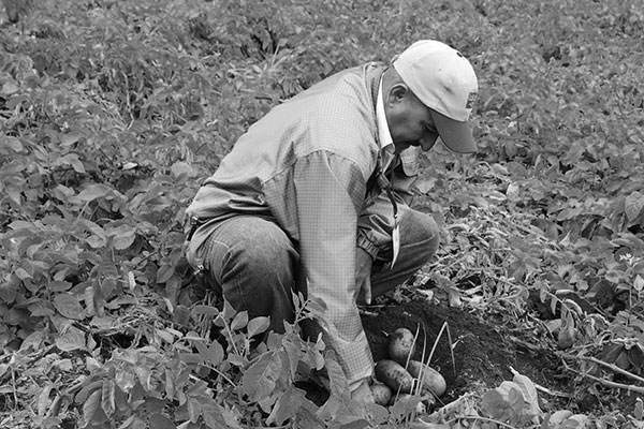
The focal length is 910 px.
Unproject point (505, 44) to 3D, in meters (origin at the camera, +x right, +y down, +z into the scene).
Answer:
(1.13, -1.05, 5.62)

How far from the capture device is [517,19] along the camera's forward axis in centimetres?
607

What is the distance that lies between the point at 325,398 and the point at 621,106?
2.82 m

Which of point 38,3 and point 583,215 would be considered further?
point 38,3

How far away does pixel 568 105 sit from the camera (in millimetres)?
4555

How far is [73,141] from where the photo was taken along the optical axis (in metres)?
3.48

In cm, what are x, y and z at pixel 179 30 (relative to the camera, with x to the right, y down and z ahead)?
(-77, -99, 489)

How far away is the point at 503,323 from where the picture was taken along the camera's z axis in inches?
129

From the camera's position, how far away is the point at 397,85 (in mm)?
2520

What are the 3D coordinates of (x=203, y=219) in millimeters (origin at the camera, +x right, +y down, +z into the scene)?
(-350, 14, 2688)

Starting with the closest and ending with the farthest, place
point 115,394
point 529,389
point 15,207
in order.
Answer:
point 115,394
point 529,389
point 15,207

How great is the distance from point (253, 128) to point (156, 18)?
93.5 inches

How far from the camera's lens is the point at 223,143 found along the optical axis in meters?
3.75

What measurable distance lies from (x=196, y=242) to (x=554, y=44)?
149 inches

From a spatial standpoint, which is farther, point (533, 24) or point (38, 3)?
point (533, 24)

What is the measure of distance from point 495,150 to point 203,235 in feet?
7.14

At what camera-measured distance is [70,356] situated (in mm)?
2688

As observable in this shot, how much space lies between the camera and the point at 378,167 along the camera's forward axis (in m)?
2.57

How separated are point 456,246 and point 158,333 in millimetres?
1504

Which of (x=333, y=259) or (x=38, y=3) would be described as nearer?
(x=333, y=259)

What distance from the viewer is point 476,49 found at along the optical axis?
18.2 feet

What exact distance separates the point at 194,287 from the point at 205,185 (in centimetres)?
39

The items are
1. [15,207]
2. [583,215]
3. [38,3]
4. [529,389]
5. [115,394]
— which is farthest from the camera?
[38,3]
